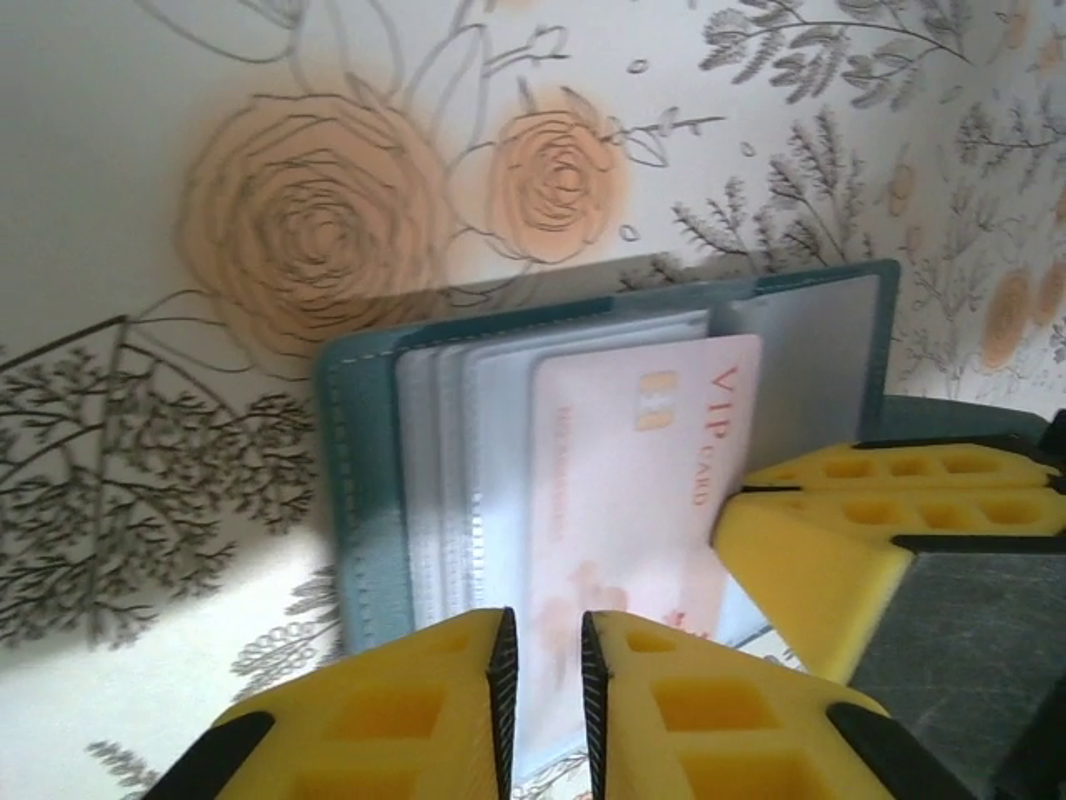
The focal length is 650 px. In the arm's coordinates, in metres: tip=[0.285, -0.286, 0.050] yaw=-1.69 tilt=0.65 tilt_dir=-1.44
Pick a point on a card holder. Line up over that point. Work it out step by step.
Card holder: at (358, 500)
Spot straight below the gripper: (464, 565)
Gap right in the image ~ -0.016 m
Gap up in the image ~ 0.015 m
Image right, in the arm's axes = (cos(yaw), sin(yaw)) = (cos(-1.69), sin(-1.69)) = (-0.119, -0.993)
Image up, in the arm's axes = (-sin(yaw), cos(yaw)) = (0.993, -0.119)
Move = gap right * image right + gap up * image up = -0.016 * (-0.119, -0.993) + 0.015 * (0.993, -0.119) = (0.017, 0.014) m
Target = tip + move = (0.285, -0.286) + (0.017, 0.014) = (0.302, -0.272) m
Length of the move = sqrt(0.017**2 + 0.014**2) = 0.022 m
Already lined up (within 0.02 m)? 0.022 >= 0.02, so no
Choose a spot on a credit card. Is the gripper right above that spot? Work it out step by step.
Credit card: at (625, 484)
Spot straight below the gripper: (464, 565)
Gap right in the image ~ 0.034 m
Gap up in the image ~ 0.007 m
Image right, in the arm's axes = (cos(yaw), sin(yaw)) = (cos(-1.69), sin(-1.69)) = (-0.119, -0.993)
Image up, in the arm's axes = (-sin(yaw), cos(yaw)) = (0.993, -0.119)
Move = gap right * image right + gap up * image up = 0.034 * (-0.119, -0.993) + 0.007 * (0.993, -0.119) = (0.003, -0.035) m
Target = tip + move = (0.285, -0.286) + (0.003, -0.035) = (0.288, -0.321) m
Length of the move = sqrt(0.003**2 + (-0.035)**2) = 0.035 m
Lined up (within 0.02 m)? 0.035 >= 0.02, so no
